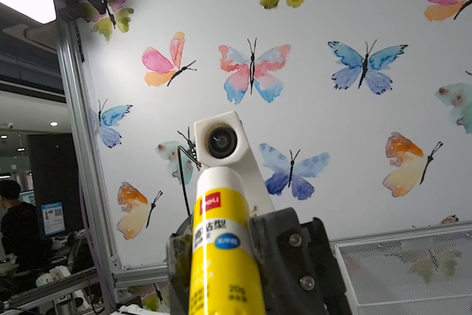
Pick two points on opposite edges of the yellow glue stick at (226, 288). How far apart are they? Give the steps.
Real span ≈ 2.4 cm
Opposite edges: (190, 290), (260, 287)
Span in pixels = √((260 − 190)² + (290 − 287)²) = 70 px
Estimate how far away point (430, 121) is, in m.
0.598
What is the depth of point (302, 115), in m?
0.643
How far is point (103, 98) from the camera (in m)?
0.679
